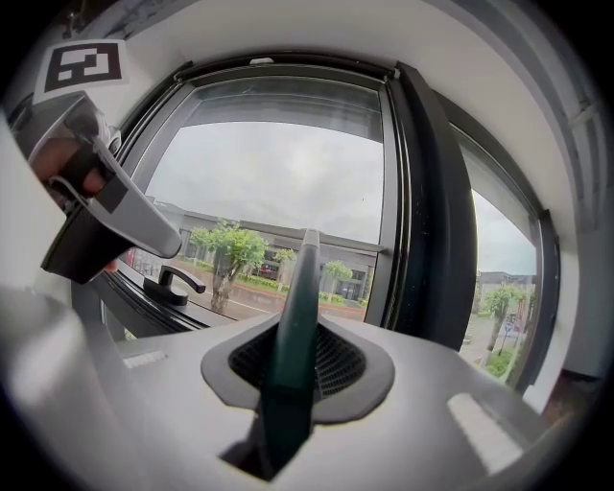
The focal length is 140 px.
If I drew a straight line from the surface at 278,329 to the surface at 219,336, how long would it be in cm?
3.6

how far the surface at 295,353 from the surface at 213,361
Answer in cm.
4.3

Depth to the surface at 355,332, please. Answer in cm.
6.7

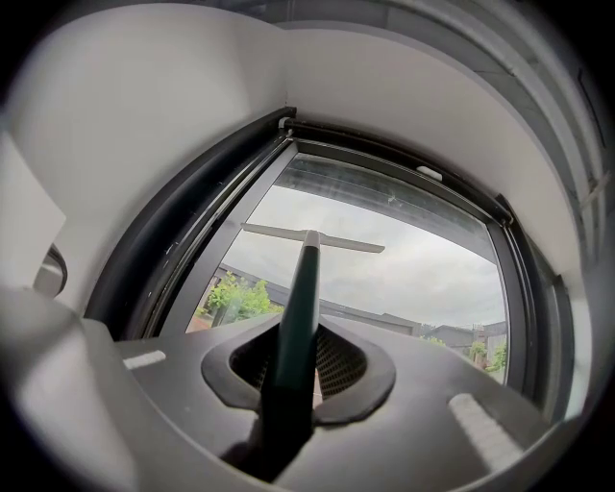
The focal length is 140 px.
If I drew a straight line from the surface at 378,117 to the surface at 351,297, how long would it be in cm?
51.2

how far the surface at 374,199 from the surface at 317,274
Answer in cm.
32.8

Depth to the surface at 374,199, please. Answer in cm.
35.4

